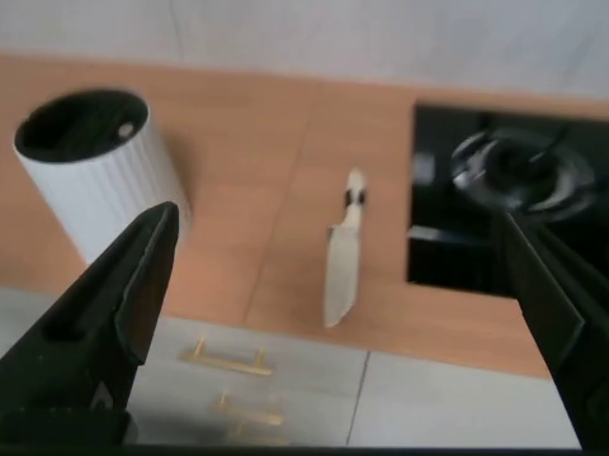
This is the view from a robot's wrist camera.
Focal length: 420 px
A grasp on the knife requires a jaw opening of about 4.1cm.
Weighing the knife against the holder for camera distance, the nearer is the holder.
